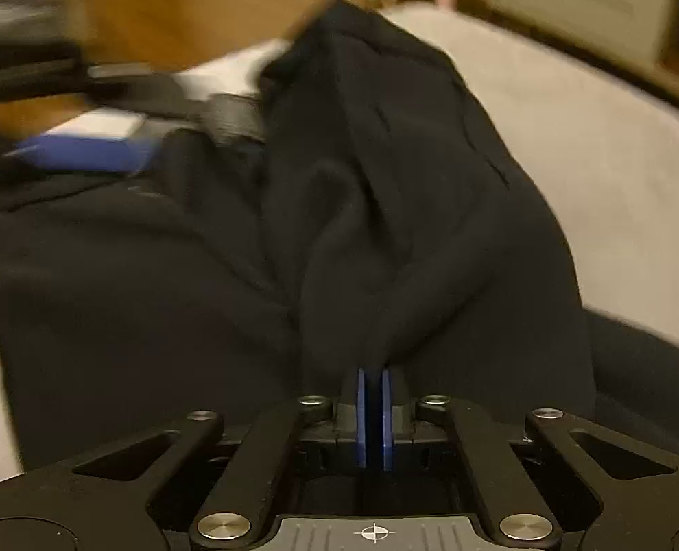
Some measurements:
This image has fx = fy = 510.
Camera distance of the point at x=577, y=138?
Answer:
0.36m
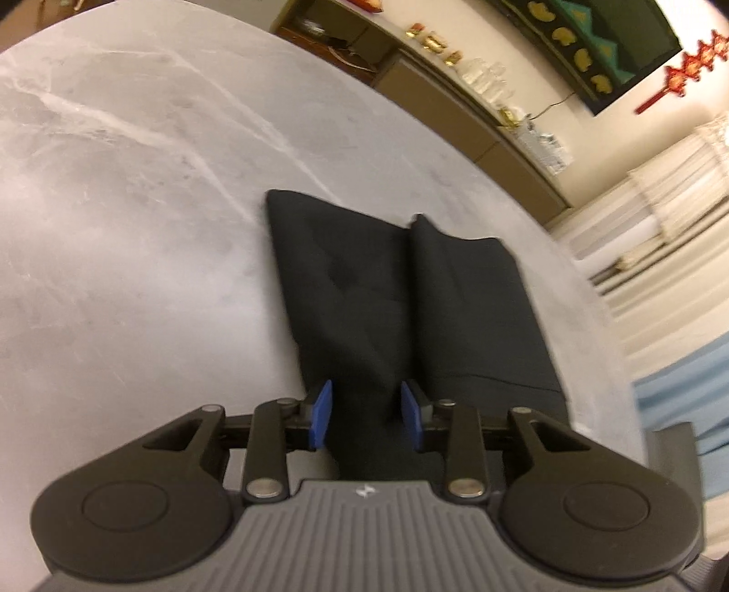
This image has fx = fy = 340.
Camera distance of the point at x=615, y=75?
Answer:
1.11m
